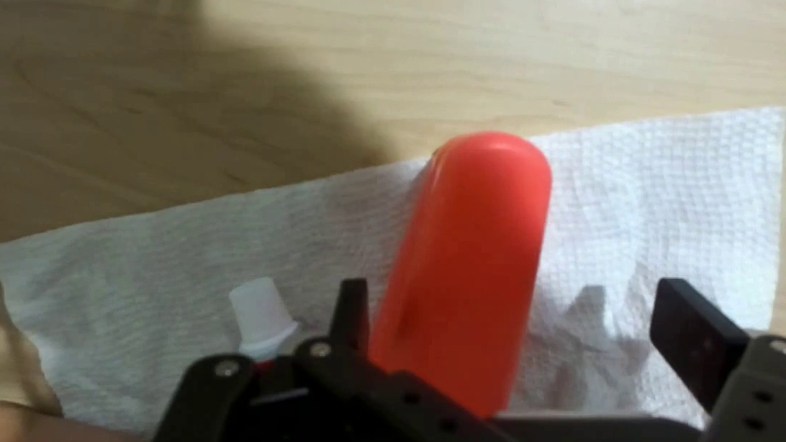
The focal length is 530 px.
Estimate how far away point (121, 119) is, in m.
0.189
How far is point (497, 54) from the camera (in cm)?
18.2
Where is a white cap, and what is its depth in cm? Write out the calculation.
Position in the image: (260, 312)
Edge pixels: (238, 330), (286, 306)
Size in the image = √((286 - 238)² + (330 - 306)²) = 54 px
Actual size ≈ 1.9 cm
Distance = focal length × actual size / size in the image = 530 × 1.9 / 54 = 18.6 cm
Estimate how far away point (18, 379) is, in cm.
21.5
